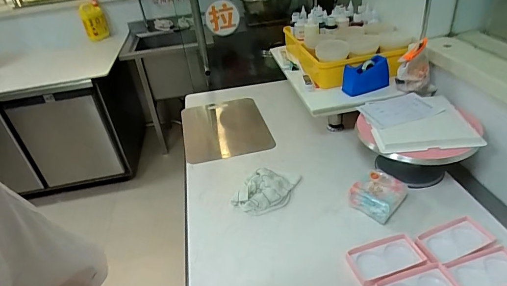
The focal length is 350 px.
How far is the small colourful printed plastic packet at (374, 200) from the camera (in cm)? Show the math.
Edges: (353, 183), (397, 209)
Real span ≈ 12.5 cm
Apparent span = √((397 - 353)² + (209 - 183)²) = 51 px
Distance = focal length · real span / apparent span = 350 · 12.5 / 51 = 85.8 cm
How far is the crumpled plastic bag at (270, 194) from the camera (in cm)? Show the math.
Edges: (230, 203), (300, 176)
Real span ≈ 20.1 cm
Apparent span = √((300 - 230)² + (203 - 176)²) = 75 px
Distance = focal length · real span / apparent span = 350 · 20.1 / 75 = 93.8 cm
